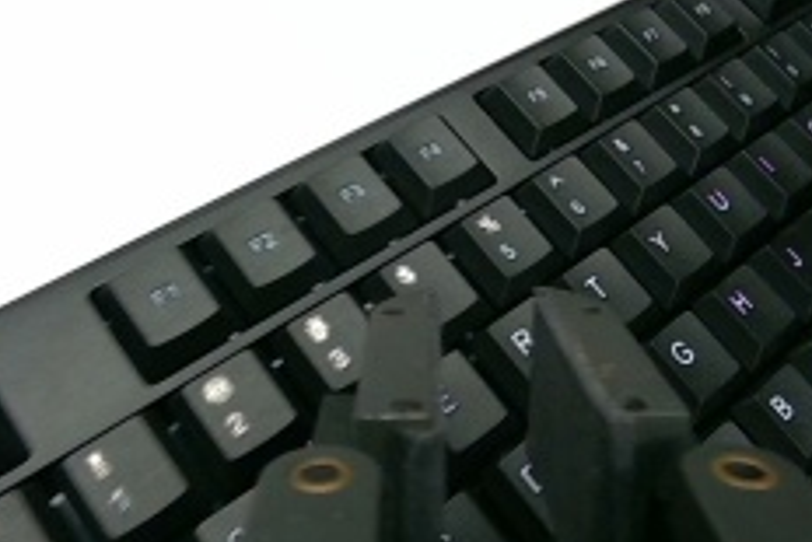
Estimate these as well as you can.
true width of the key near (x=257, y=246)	15 mm
